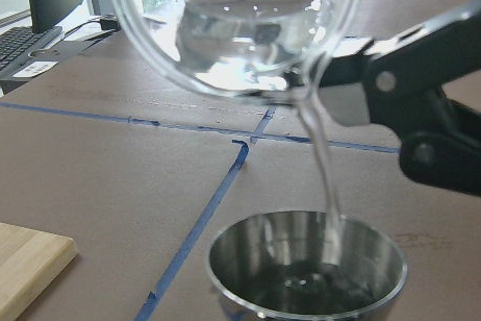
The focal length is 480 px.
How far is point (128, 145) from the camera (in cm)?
57.7
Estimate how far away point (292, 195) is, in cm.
47.9
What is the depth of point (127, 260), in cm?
40.8
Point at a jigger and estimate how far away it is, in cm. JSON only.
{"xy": [307, 294], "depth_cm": 12.8}
